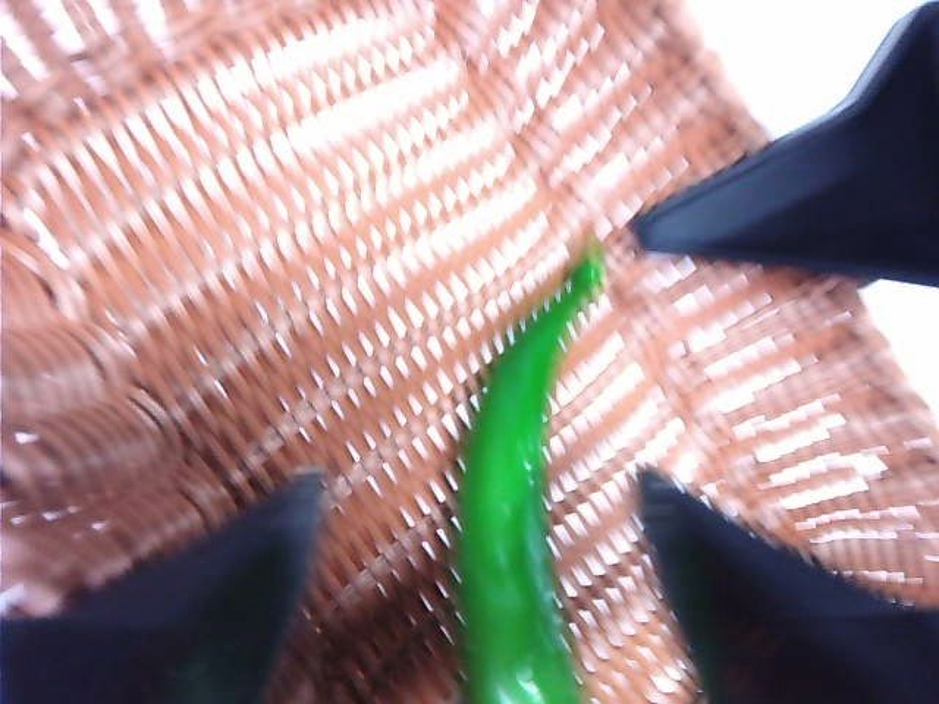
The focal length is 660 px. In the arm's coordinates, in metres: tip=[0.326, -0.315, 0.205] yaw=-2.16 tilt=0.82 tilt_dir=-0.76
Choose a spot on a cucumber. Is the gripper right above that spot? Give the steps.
Cucumber: pixel (515, 558)
Spot straight below the gripper: (461, 516)
Offset right in the image ≈ 0.011 m
Offset up in the image ≈ -0.009 m
Image right, in the arm's axes = (cos(yaw), sin(yaw)) = (cos(-2.16), sin(-2.16)) = (-0.556, -0.831)
Image up, in the arm's axes = (-sin(yaw), cos(yaw)) = (0.831, -0.556)
Move = offset right × image right + offset up × image up = 0.011 × (-0.556, -0.831) + (-0.009) × (0.831, -0.556) = (-0.014, -0.004) m
Target = tip + move = (0.326, -0.315) + (-0.014, -0.004) = (0.312, -0.319) m
Distance to move = √((-0.014)² + (-0.004)²) = 0.015 m
Lined up (within 0.02 m)? 0.015 < 0.02, so yes
